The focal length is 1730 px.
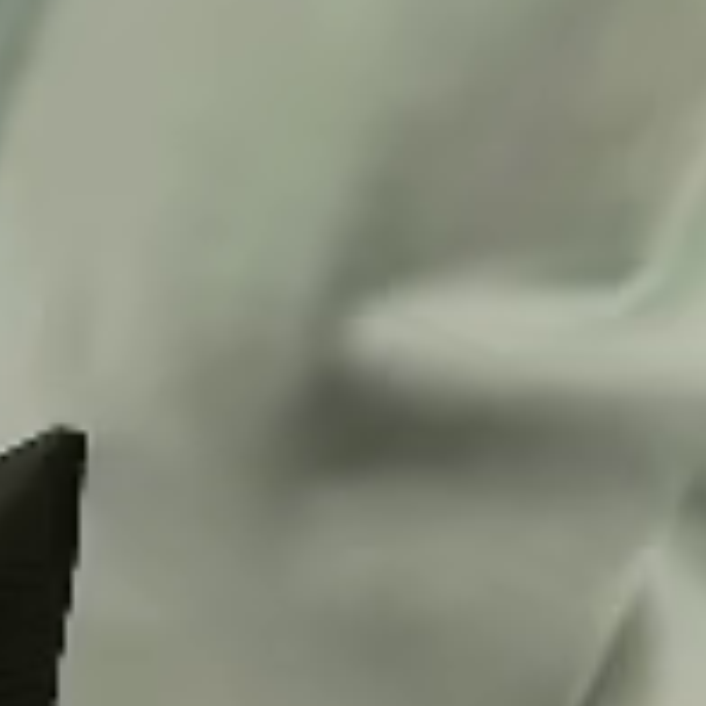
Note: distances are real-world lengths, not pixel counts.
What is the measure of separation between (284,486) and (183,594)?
0.079 ft

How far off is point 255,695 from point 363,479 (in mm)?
42

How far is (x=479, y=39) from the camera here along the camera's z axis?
0.291 metres

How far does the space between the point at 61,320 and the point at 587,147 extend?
10.6 cm

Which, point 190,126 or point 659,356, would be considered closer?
point 190,126

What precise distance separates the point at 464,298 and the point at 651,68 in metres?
0.057

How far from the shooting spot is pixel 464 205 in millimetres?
300

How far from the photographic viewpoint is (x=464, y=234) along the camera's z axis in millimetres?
302

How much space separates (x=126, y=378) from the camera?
0.270 meters

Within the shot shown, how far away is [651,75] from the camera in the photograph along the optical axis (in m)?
0.316

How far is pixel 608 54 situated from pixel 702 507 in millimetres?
106

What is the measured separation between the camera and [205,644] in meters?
0.296

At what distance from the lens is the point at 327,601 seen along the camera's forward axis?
0.309m

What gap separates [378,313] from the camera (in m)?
0.295

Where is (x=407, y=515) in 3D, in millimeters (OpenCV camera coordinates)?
(10, 29, 313)

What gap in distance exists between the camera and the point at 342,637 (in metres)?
0.314

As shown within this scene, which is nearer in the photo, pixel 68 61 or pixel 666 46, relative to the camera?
pixel 68 61

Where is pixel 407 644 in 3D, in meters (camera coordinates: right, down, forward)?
(0.010, 0.054, 0.323)

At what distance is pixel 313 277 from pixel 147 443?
0.038 m

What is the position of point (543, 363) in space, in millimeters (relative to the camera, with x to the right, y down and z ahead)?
(35, 2, 318)
